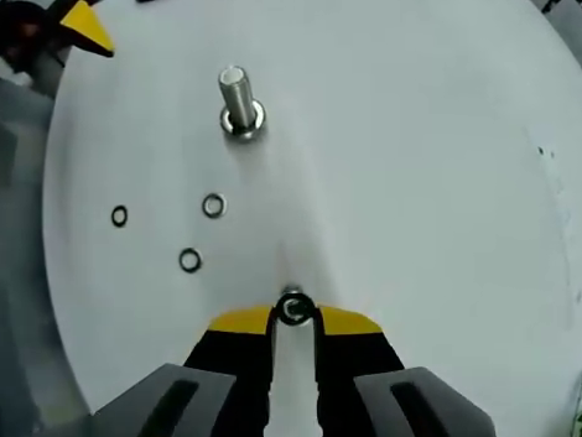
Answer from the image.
Input: In this picture, how far from the camera is the spot at pixel 156,203, in m? Number only.
Output: 0.191
Input: In this picture, how far from the camera is the spot at pixel 169,20, in m? Number only.
Output: 0.230
Input: In this picture, how far from the camera is the spot at pixel 276,1, in m? Number only.
Output: 0.236
Input: In this picture, how far from the camera is the spot at pixel 403,242, in m? Number only.
Output: 0.190
